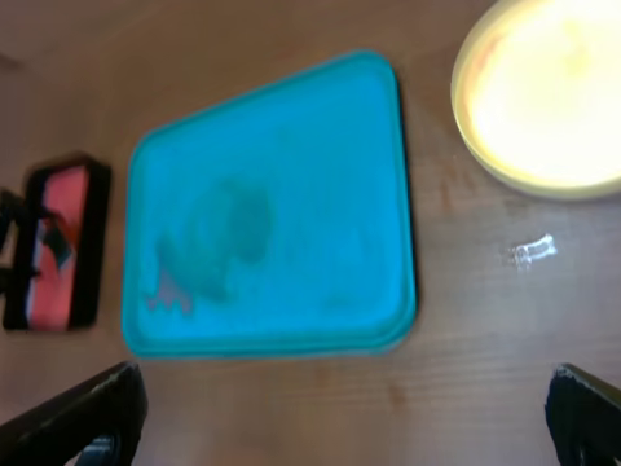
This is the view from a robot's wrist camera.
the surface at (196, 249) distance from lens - 540 mm
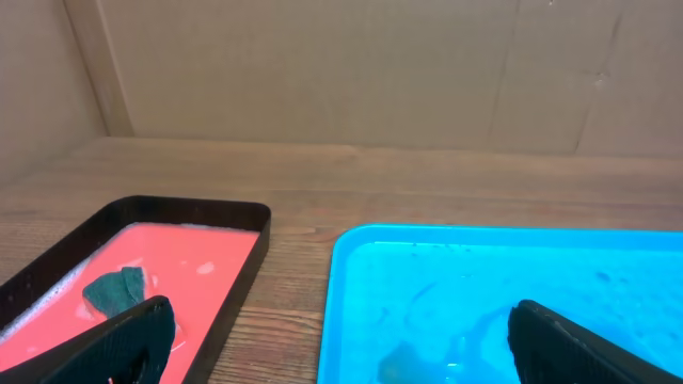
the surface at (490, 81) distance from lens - 537 mm
